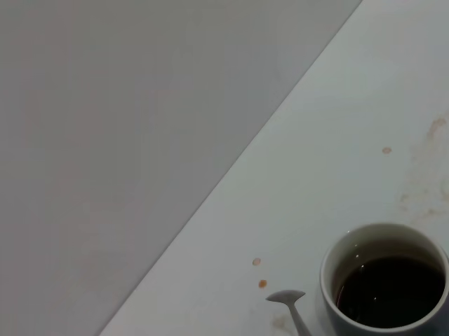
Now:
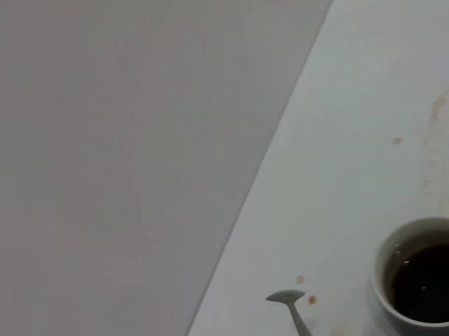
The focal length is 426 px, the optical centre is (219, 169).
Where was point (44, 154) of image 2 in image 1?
[24, 68]
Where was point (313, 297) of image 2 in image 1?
[264, 282]
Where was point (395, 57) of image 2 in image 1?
[407, 70]
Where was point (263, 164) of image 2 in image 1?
[251, 146]
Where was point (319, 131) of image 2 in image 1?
[314, 126]
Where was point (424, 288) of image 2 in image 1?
[375, 298]
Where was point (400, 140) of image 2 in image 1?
[390, 150]
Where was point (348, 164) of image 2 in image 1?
[333, 163]
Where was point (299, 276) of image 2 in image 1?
[256, 259]
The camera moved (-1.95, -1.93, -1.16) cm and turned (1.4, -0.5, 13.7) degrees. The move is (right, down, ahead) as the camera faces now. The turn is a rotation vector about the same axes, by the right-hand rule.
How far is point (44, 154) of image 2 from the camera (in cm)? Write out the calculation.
In image 1: (24, 68)
Lens distortion: small
Without the rotation = (24, 68) rotated by (-1.4, 0.5, -13.7) degrees = (12, 127)
Shift in x = 12 - 44 = -32 px
Pixels from centre = 12 - 219 = -207 px
Depth = (focal length × move right - pixels from centre × move ahead) / shift = (426 × (-1.95) - (-207) × (-1.16)) / (-32) = (-830.7 - 240.12) / (-32) = -1070.82 / (-32) = 33.5 cm
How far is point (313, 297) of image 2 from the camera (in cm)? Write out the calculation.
In image 1: (264, 282)
Lens distortion: small
Without the rotation = (264, 282) rotated by (-1.4, 0.5, -13.7) degrees = (295, 279)
Shift in x = 295 - 313 = -18 px
Pixels from centre = 295 - 219 = 76 px
Depth = (focal length × move right - pixels from centre × move ahead) / shift = (426 × (-1.95) - 76 × (-1.16)) / (-18) = (-830.7 - (-88.16)) / (-18) = -742.54 / (-18) = 41.3 cm
